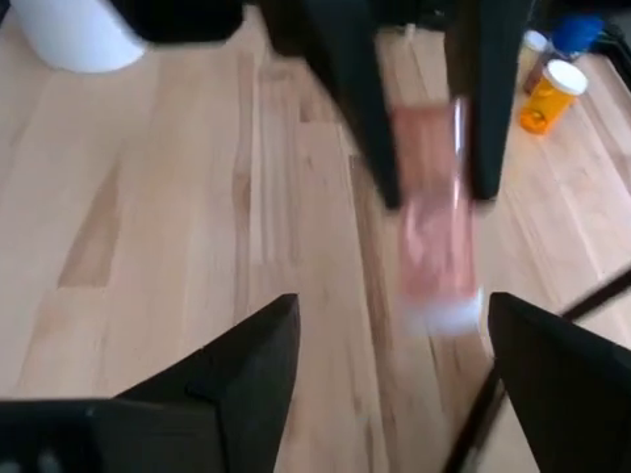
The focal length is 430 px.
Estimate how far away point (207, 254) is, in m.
0.315
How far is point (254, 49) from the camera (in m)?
0.447
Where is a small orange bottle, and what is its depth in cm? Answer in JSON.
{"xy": [564, 83], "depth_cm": 42.4}
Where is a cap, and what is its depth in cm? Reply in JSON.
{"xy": [579, 30], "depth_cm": 44.7}
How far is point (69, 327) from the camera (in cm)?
26.8
